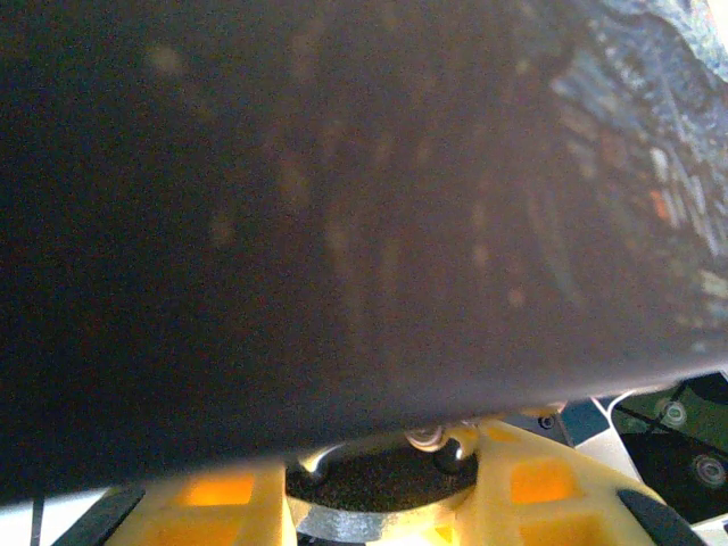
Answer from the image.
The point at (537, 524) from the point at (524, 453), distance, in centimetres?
roughly 1.7 cm
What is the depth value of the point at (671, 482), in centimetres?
Close to 14.1 cm.
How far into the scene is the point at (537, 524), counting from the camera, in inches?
Looks like 2.3 in.
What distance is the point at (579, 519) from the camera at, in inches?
Close to 2.3 in.
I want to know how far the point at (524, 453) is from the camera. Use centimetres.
Maybe 7.4 cm.
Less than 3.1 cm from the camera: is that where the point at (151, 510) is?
nope
